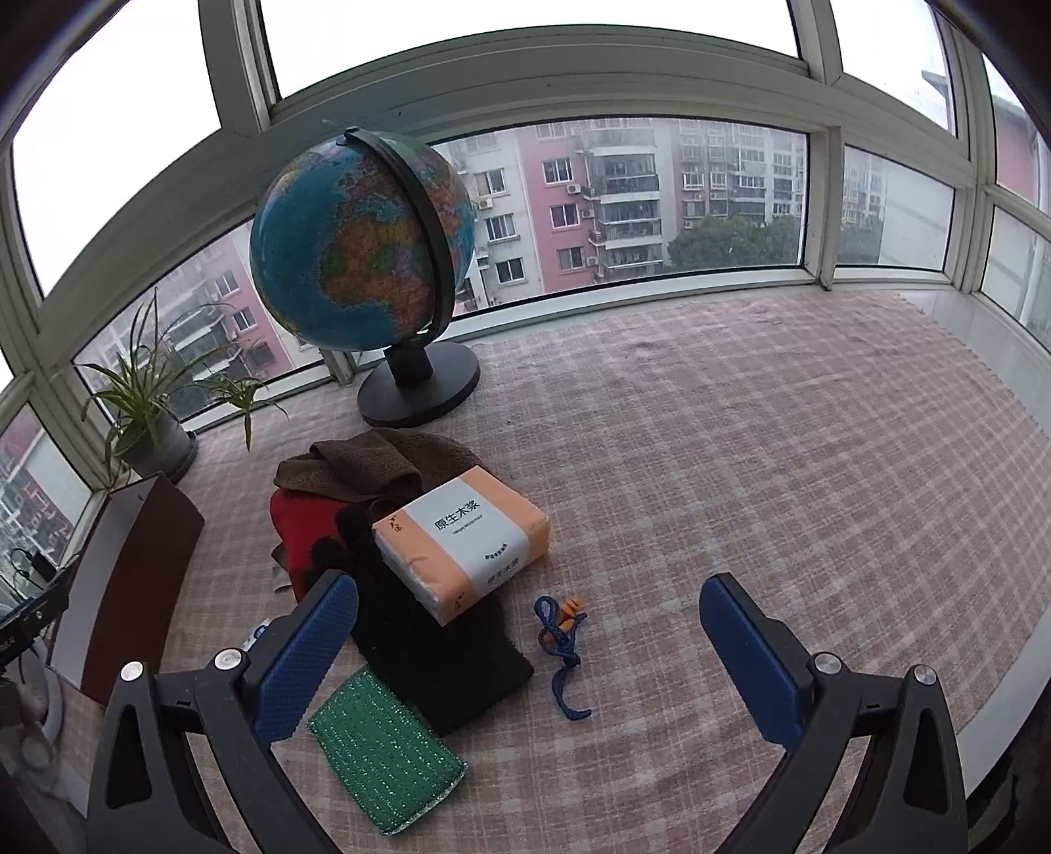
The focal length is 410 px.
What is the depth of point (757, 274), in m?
0.596
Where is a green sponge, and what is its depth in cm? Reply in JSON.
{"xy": [385, 753], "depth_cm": 20.5}
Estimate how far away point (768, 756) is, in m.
0.171
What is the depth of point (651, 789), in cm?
17.8
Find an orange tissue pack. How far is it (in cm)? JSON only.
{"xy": [460, 542], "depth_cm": 27.1}
